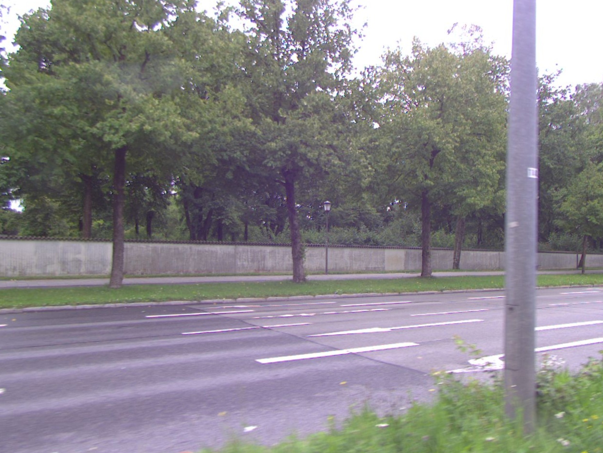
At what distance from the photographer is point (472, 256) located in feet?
144

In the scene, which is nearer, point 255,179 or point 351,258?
point 255,179

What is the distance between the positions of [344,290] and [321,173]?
683 cm

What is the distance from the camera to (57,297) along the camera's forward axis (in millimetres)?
13597

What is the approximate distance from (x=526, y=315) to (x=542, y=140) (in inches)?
1083

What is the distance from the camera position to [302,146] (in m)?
15.9

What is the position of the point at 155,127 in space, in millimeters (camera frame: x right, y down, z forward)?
(-3966, -2578, 12989)

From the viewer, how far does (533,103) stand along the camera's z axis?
3.08m

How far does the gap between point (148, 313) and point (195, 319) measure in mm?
1847

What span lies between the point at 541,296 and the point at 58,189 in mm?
39309

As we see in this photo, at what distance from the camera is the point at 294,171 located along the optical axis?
20.8 m

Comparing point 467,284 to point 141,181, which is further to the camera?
point 141,181

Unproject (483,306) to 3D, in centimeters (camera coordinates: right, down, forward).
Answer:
(495, 210, 1282)

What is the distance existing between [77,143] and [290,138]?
319 inches

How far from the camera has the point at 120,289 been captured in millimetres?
15778

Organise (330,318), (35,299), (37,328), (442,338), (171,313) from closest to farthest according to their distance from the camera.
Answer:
(442,338) → (37,328) → (330,318) → (171,313) → (35,299)

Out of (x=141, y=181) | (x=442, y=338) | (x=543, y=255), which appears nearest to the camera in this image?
(x=442, y=338)

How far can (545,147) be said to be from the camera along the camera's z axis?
30262 millimetres

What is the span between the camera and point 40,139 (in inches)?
541

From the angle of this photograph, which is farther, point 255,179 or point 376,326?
point 255,179

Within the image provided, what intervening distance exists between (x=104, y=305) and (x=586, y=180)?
33012 mm

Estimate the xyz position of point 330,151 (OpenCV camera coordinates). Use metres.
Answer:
(1.04, -2.57, 17.04)

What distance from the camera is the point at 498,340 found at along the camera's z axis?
25.7 ft
